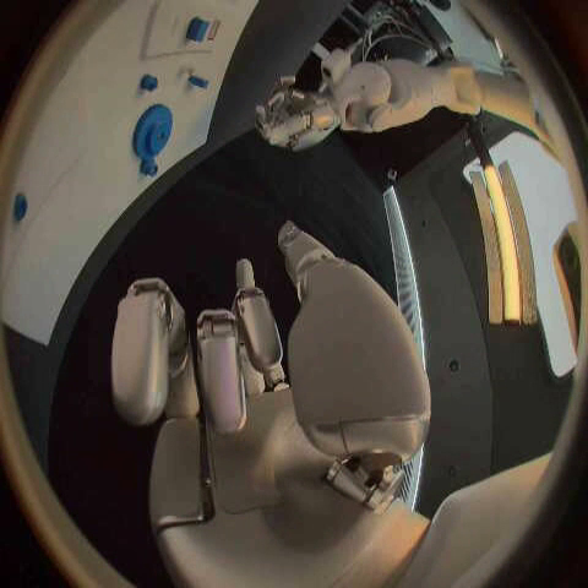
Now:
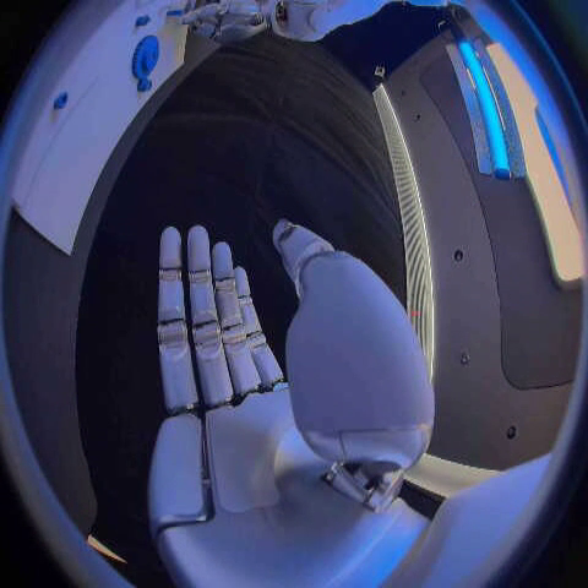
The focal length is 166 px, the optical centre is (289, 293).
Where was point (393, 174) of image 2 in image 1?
[395, 276]
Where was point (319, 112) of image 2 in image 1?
[332, 207]
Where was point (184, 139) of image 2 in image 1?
[197, 205]
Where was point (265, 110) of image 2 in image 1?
[281, 198]
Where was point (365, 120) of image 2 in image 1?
[373, 219]
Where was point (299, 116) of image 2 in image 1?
[313, 210]
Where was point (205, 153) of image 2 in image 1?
[214, 229]
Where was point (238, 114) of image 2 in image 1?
[255, 195]
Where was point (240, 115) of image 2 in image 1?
[257, 197]
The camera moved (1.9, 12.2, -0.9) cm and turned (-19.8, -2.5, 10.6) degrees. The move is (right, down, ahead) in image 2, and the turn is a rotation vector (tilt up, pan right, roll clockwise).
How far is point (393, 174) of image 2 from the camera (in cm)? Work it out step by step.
In image 1: (395, 276)
Lens distortion: too large to triangulate
Depth by eye ≈ 136.6 cm
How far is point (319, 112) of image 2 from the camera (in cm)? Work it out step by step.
In image 1: (332, 207)
Lens distortion: too large to triangulate
Depth by eye ≈ 97.1 cm
